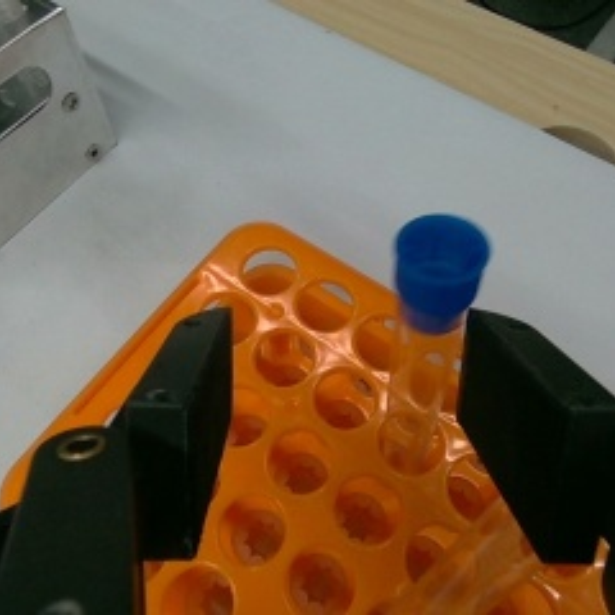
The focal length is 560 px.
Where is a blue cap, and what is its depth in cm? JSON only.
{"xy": [442, 275], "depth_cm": 9.4}
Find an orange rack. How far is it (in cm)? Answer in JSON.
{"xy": [301, 511], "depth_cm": 15.0}
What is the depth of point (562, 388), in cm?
7.3
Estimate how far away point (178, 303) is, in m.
0.18
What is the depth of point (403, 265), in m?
0.10
